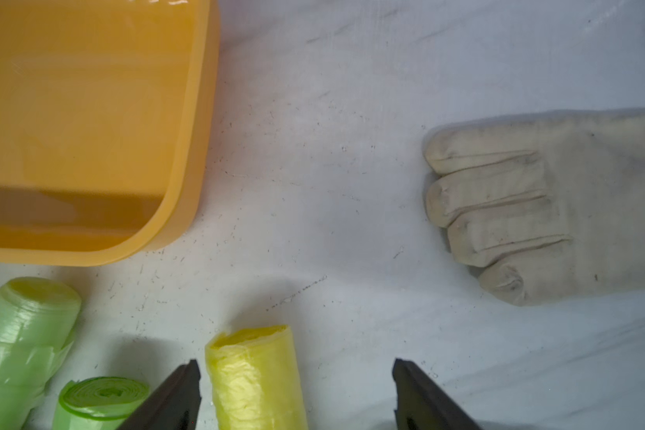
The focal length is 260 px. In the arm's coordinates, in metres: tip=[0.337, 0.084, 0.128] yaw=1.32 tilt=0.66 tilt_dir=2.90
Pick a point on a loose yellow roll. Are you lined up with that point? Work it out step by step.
Loose yellow roll: pixel (260, 397)
Spot straight below the gripper: (296, 327)
Offset right in the image ≈ -0.021 m
Offset up in the image ≈ -0.030 m
Image right, in the arm's axes = (cos(yaw), sin(yaw)) = (cos(1.32), sin(1.32)) = (0.248, 0.969)
Image up, in the arm's axes = (-sin(yaw), cos(yaw)) = (-0.969, 0.248)
Move = offset right · image right + offset up · image up = -0.021 · (0.248, 0.969) + (-0.030) · (-0.969, 0.248) = (0.024, -0.028) m
Goal = tip + move = (0.337, 0.084) + (0.024, -0.028) = (0.361, 0.056) m
Length of the move = √(0.024² + (-0.028)²) = 0.037 m
Lined up (within 0.02 m)? 0.037 ≥ 0.02, so no
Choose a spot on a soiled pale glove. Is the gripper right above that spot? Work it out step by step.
Soiled pale glove: pixel (552, 201)
Spot straight below the gripper: (296, 327)
Offset right in the image ≈ 0.205 m
Offset up in the image ≈ 0.094 m
Image right, in the arm's axes = (cos(yaw), sin(yaw)) = (cos(1.32), sin(1.32)) = (0.248, 0.969)
Image up, in the arm's axes = (-sin(yaw), cos(yaw)) = (-0.969, 0.248)
Move = offset right · image right + offset up · image up = 0.205 · (0.248, 0.969) + 0.094 · (-0.969, 0.248) = (-0.040, 0.222) m
Goal = tip + move = (0.337, 0.084) + (-0.040, 0.222) = (0.297, 0.306) m
Length of the move = √((-0.040)² + 0.222²) = 0.226 m
Lined up (within 0.02 m)? 0.226 ≥ 0.02, so no
